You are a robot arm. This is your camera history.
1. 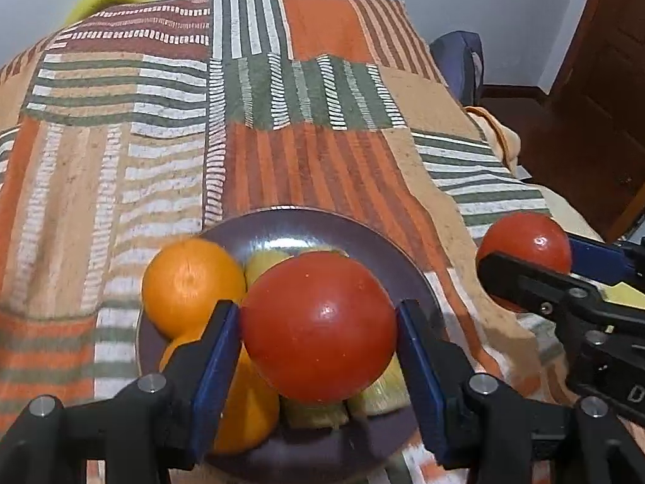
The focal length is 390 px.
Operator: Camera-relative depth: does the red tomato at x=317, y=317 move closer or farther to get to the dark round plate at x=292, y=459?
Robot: Farther
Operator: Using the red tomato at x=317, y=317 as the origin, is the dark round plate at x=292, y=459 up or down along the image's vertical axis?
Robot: Down
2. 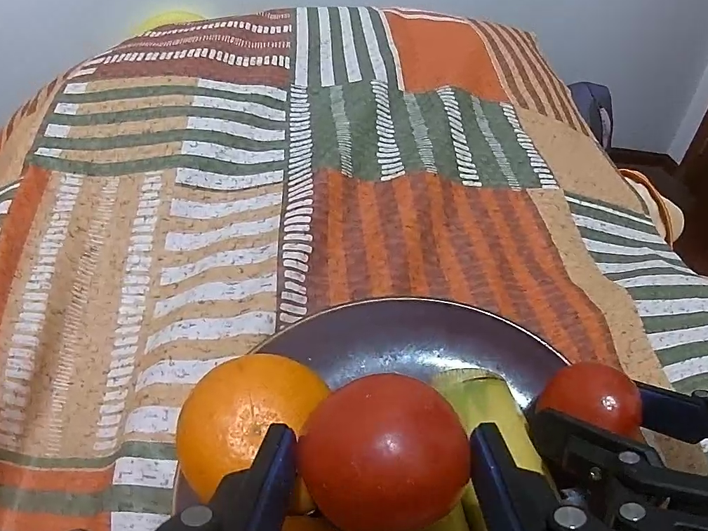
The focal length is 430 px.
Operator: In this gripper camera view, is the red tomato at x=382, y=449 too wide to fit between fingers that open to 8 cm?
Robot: Nope
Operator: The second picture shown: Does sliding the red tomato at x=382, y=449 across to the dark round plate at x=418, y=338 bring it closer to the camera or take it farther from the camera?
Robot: Farther
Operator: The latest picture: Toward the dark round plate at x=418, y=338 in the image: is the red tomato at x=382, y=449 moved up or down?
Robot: Up
